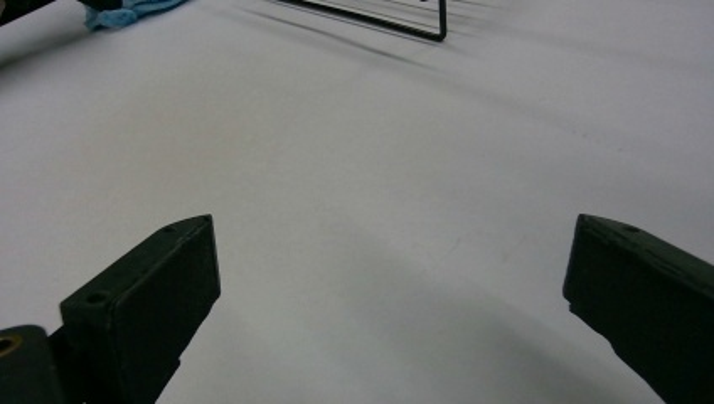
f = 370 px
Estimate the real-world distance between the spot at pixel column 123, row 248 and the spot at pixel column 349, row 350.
0.131 m
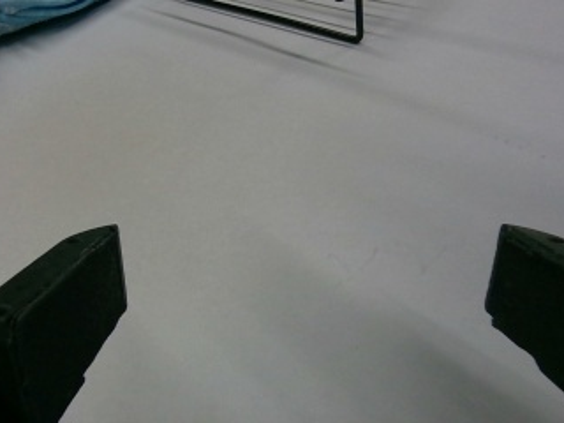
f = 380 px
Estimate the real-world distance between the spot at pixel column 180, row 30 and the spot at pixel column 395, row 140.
0.206 m
